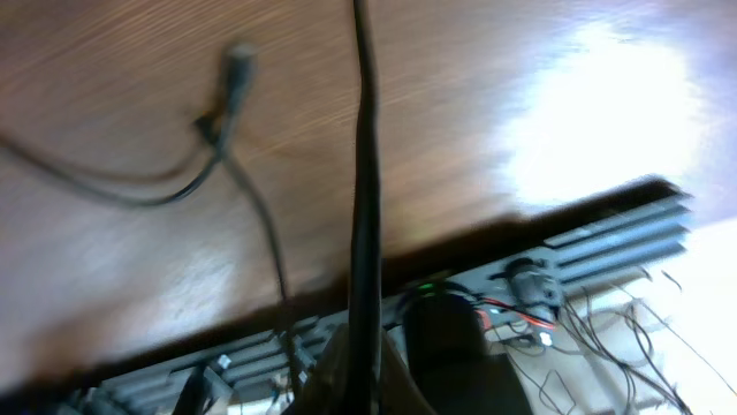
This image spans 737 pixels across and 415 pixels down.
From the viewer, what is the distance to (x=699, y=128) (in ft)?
0.854

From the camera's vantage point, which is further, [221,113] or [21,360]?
[21,360]

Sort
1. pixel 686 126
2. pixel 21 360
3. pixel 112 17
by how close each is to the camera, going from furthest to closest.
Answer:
pixel 21 360
pixel 686 126
pixel 112 17

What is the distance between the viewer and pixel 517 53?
0.767ft

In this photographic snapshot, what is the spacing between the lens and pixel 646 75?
241mm

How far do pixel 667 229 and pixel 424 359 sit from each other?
0.698 feet

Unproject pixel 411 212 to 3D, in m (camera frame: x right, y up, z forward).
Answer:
(0.037, -0.004, 0.296)

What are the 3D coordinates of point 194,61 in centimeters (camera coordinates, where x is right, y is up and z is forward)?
(-10.8, 9.2, 23.5)

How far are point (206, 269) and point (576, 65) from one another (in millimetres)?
322

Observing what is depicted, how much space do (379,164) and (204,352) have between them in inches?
10.09

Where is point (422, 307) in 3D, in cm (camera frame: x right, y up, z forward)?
(4.4, -7.8, 29.0)

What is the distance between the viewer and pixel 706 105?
25.2 cm

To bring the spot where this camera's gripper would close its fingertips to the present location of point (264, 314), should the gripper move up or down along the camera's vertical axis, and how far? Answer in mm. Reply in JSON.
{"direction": "down", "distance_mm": 67}

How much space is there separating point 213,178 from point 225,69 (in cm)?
8.1

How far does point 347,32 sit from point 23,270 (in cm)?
34.4

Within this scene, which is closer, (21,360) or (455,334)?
(455,334)

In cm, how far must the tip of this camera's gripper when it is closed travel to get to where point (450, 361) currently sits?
17.2

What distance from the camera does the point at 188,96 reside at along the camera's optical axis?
0.247m

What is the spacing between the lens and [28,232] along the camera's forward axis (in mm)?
304

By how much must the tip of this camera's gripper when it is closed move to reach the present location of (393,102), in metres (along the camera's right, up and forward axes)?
(0.019, 0.105, 0.155)

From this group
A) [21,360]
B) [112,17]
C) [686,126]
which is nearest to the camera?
[112,17]

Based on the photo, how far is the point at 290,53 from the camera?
23.4cm

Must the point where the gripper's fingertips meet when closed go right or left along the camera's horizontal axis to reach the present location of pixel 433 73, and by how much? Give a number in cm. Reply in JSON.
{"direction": "right", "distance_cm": 4.4}

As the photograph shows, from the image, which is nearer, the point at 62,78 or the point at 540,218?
the point at 62,78

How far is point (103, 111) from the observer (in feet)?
0.825

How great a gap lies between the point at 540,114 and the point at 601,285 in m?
0.179

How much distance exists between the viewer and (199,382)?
37.1 centimetres
